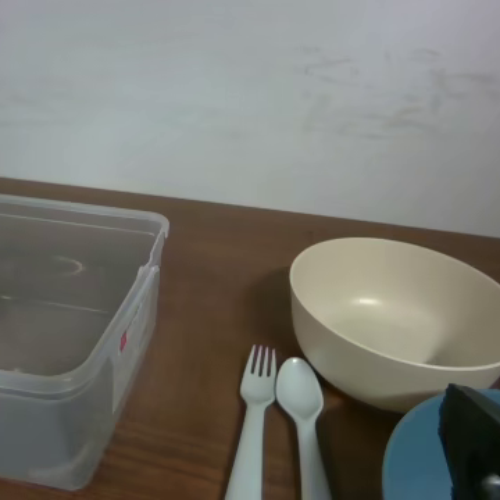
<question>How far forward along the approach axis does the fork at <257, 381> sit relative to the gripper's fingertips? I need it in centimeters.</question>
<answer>Close to 18.8 cm.</answer>
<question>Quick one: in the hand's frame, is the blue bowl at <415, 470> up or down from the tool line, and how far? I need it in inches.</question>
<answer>For the arm to point straight at the blue bowl at <415, 470>, its up/down shift in gripper coordinates is 4.9 in down.</answer>
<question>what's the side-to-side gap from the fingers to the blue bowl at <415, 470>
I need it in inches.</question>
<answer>4.3 in to the right or so.</answer>
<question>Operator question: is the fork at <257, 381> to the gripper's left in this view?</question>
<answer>nope</answer>
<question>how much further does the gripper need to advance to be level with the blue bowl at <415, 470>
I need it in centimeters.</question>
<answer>Estimated 8.9 cm.</answer>
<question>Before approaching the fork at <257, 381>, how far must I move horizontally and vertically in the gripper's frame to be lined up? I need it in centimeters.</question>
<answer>In the end effector's frame, pointing the fingers straight at the fork at <257, 381> calls for a shift of 4.1 cm to the right and 15.4 cm down.</answer>
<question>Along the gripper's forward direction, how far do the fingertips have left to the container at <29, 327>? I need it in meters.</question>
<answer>Around 0.247 m forward.</answer>
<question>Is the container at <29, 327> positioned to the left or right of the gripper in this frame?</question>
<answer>Hmm, left.</answer>
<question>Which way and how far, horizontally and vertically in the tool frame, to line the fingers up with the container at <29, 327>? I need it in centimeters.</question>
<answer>It's 14.6 cm to the left and 14.8 cm down in the gripper's frame.</answer>
